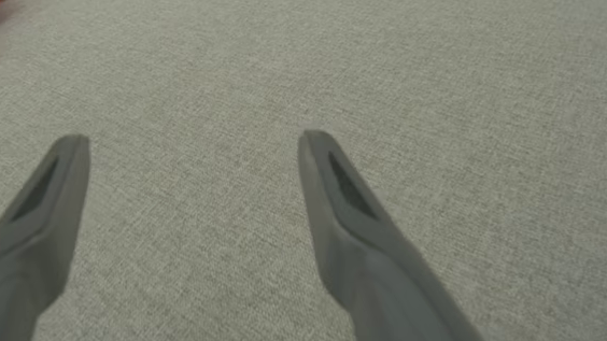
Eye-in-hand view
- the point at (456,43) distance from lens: 0.26 metres
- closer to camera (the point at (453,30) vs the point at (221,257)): the point at (221,257)
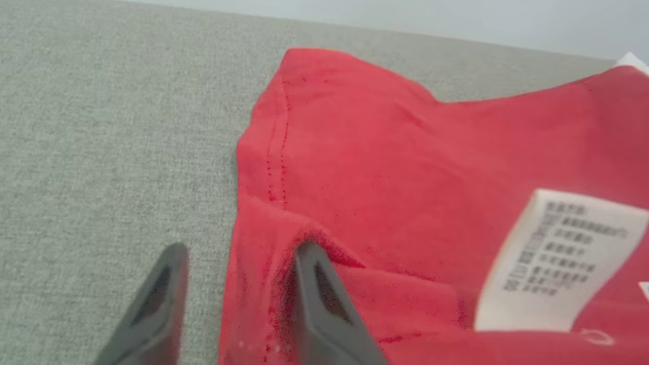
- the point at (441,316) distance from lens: 0.15 metres
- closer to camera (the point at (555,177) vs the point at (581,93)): the point at (555,177)
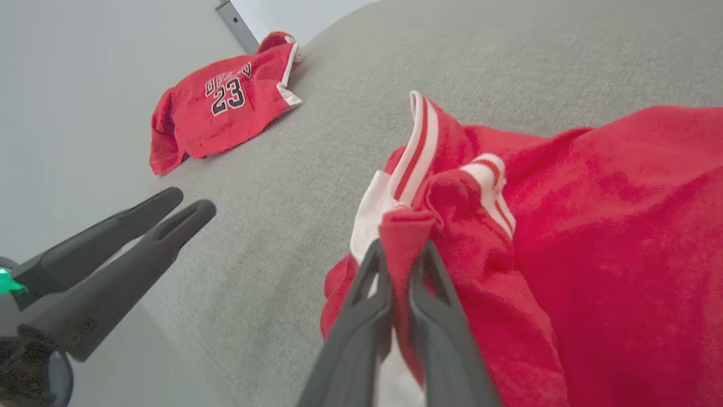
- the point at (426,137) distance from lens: 0.18 metres
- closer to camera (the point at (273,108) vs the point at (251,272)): the point at (251,272)
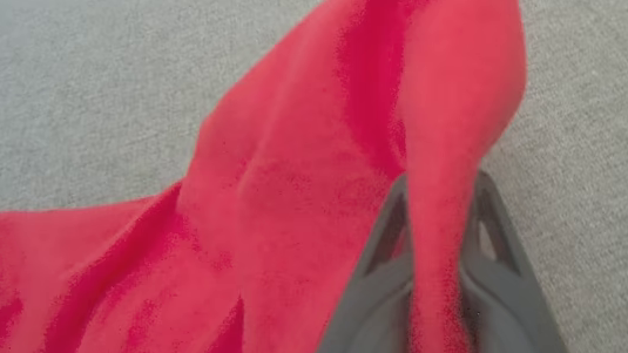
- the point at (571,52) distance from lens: 0.19 metres
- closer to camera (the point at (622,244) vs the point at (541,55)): the point at (622,244)
